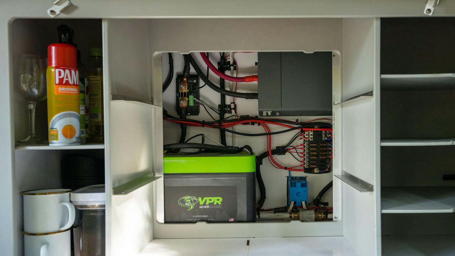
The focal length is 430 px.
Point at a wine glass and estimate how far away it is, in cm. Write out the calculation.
Location: (31, 88)
Opposite edges: (31, 54), (32, 144)
Apparent size = √((32 − 31)² + (144 − 54)²) = 90 px
True size ≈ 18.5 cm
Distance from the camera = focal length × true size / apparent size = 430 × 18.5 / 90 = 88.4 cm
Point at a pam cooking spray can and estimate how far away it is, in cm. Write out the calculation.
Location: (63, 95)
Opposite edges: (60, 43), (64, 144)
Apparent size = √((64 − 60)² + (144 − 43)²) = 101 px
True size ≈ 19.8 cm
Distance from the camera = focal length × true size / apparent size = 430 × 19.8 / 101 = 84.3 cm
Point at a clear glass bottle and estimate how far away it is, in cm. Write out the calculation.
Location: (96, 96)
Opposite edges: (94, 47), (97, 142)
Apparent size = √((97 − 94)² + (142 − 47)²) = 95 px
True size ≈ 21.5 cm
Distance from the camera = focal length × true size / apparent size = 430 × 21.5 / 95 = 97.3 cm
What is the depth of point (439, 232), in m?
1.132
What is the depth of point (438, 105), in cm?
113.9
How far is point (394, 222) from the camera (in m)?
1.125
